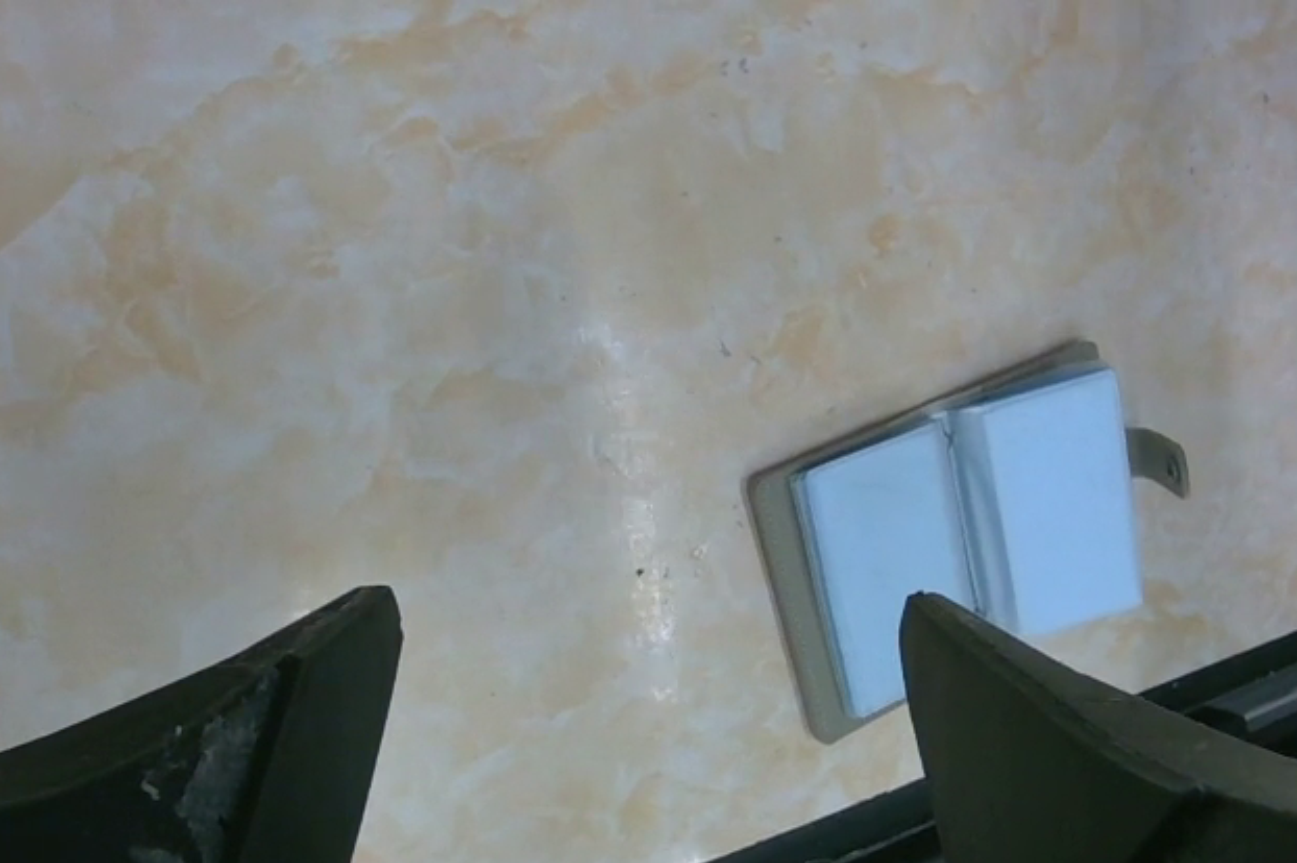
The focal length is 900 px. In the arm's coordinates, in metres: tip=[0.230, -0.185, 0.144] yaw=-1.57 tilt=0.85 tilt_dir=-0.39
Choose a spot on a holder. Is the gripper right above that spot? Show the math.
Holder: pixel (964, 532)
Going straight down, the gripper lands at: (467, 523)
Error right in the picture ≈ 0.180 m
Error up in the picture ≈ -0.011 m
Picture right, in the arm's axes = (cos(yaw), sin(yaw)) = (cos(-1.57), sin(-1.57)) = (0.001, -1.000)
Picture up, in the arm's axes = (-sin(yaw), cos(yaw)) = (1.000, 0.001)
Move = error right · picture right + error up · picture up = 0.180 · (0.001, -1.000) + (-0.011) · (1.000, 0.001) = (-0.011, -0.180) m
New position = tip + move = (0.230, -0.185) + (-0.011, -0.180) = (0.219, -0.365) m
Length of the move = √((-0.011)² + (-0.180)²) = 0.180 m
Lined up (within 0.02 m)? 0.180 ≥ 0.02, so no
